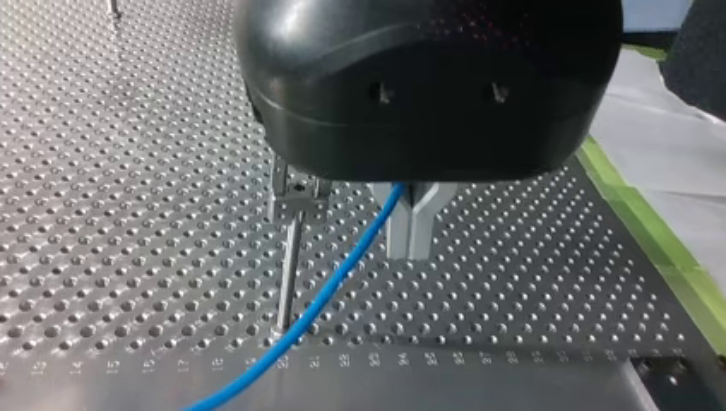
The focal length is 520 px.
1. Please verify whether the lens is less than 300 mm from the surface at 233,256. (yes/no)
no
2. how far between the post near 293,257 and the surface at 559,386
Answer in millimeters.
approx. 203 mm
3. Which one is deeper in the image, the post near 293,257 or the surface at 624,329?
the surface at 624,329
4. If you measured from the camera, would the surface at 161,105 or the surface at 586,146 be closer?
the surface at 161,105
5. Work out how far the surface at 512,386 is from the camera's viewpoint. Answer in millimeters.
approx. 349 mm
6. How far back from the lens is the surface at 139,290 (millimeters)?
approx. 354 mm
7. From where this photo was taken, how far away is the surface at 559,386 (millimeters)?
approx. 356 mm
